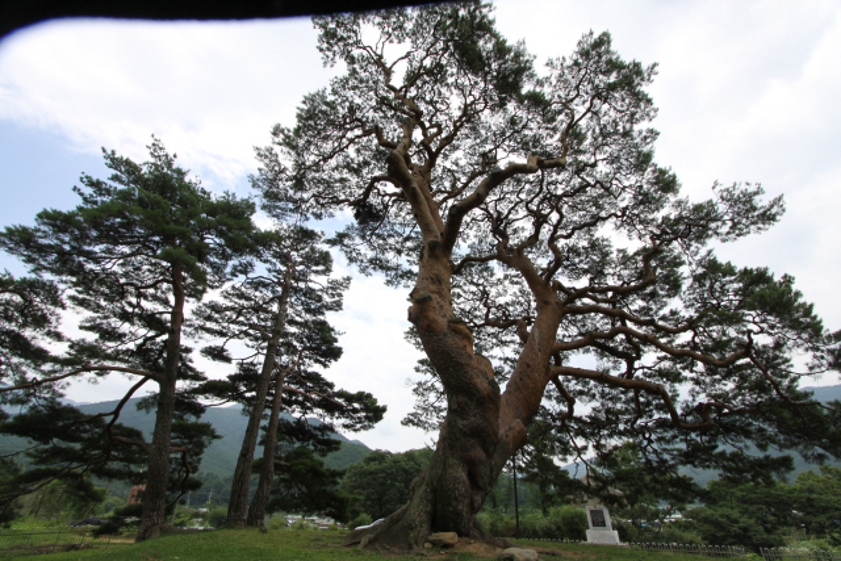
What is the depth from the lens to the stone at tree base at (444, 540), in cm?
413.1
